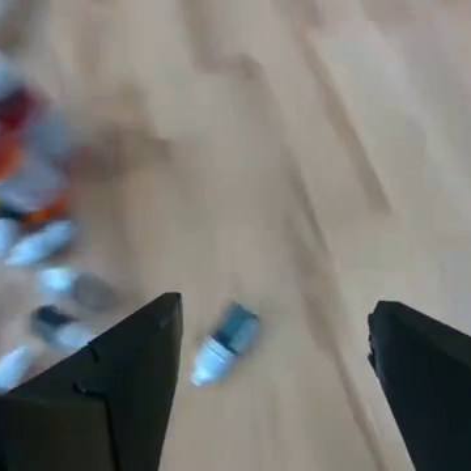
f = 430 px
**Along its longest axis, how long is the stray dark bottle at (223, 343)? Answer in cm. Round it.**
5

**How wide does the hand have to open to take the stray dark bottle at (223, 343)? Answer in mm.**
20

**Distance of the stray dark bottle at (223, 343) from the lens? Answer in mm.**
232

